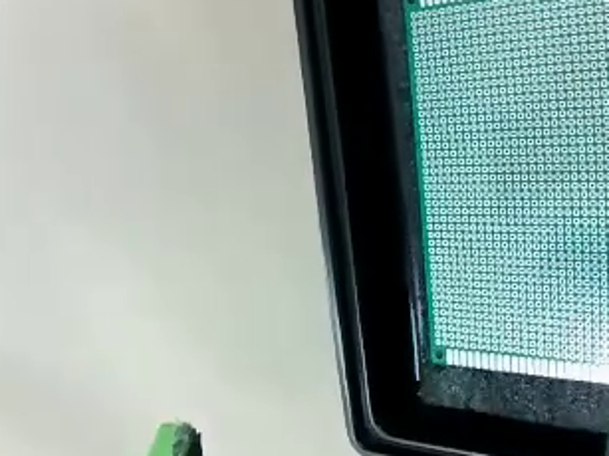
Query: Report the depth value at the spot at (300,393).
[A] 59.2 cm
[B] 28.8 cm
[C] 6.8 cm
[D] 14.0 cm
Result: [B]
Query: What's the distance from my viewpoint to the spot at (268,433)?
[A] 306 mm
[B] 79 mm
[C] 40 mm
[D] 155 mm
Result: [A]
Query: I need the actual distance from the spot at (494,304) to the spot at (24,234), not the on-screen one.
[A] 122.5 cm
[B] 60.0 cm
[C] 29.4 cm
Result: [C]
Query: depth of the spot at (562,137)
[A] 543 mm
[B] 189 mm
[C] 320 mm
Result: [B]
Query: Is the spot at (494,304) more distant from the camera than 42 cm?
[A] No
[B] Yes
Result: [A]
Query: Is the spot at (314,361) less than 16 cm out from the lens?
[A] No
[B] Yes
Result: [A]
